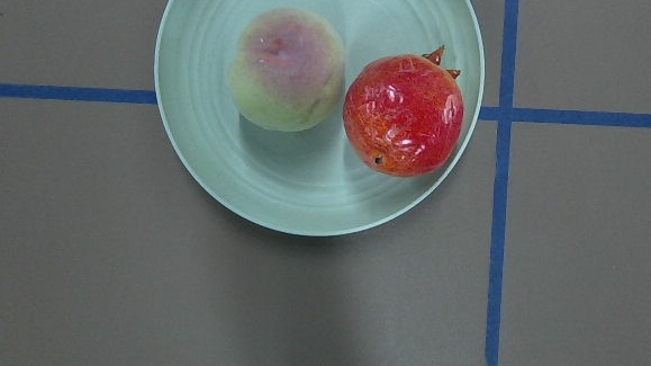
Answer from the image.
<question>Is the breadth of the red fruit smaller than 4 centimetres? Answer in JSON.</question>
<answer>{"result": false}</answer>
<question>Distance of the red fruit from the lens? Measure in centimeters. Answer in JSON.</question>
<answer>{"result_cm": 30.2}</answer>
